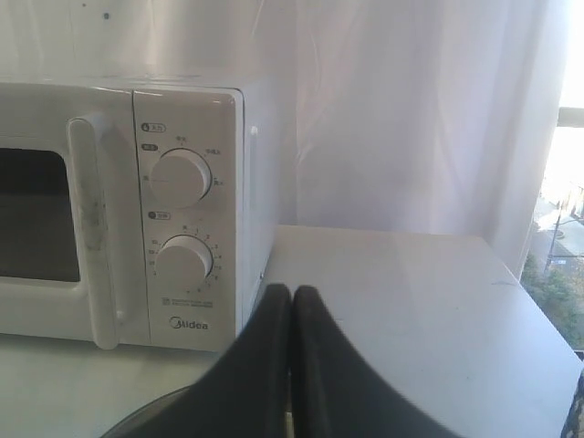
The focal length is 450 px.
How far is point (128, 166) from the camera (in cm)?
33.5
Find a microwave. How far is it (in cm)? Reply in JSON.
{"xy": [139, 186], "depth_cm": 34.0}
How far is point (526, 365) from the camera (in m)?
0.401
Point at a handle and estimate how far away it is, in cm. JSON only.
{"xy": [88, 130], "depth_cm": 31.9}
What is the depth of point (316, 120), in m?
0.669
